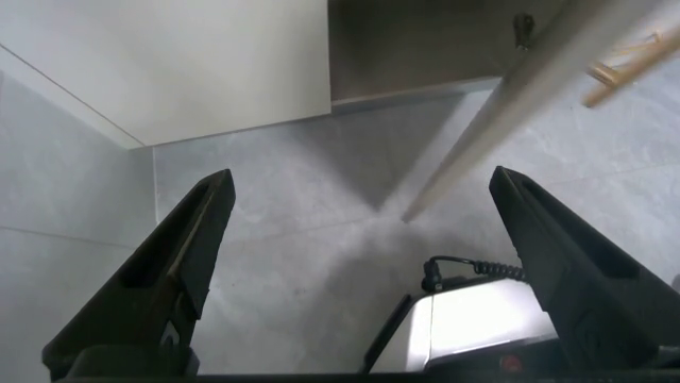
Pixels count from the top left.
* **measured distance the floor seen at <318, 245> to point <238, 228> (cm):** 19.6
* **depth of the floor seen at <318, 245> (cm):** 81.5
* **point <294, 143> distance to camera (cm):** 87.4
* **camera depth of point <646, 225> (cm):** 85.3
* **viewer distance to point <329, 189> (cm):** 84.6
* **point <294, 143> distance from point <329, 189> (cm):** 15.1
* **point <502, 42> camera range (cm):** 75.3
